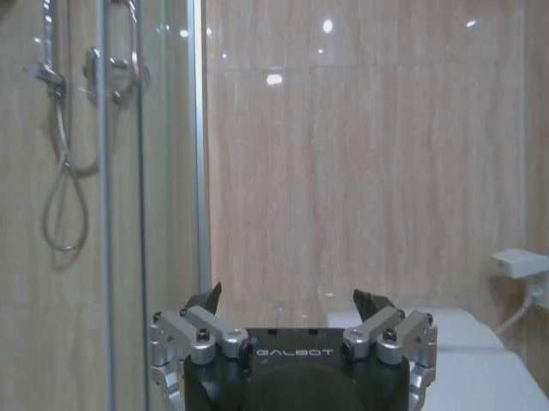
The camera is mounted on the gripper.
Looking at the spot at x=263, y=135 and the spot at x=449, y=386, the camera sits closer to the spot at x=449, y=386.
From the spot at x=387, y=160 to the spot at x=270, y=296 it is 19.9 inches.
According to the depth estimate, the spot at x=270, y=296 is 36.3 inches from the camera.
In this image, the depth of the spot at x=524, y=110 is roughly 34.8 inches.
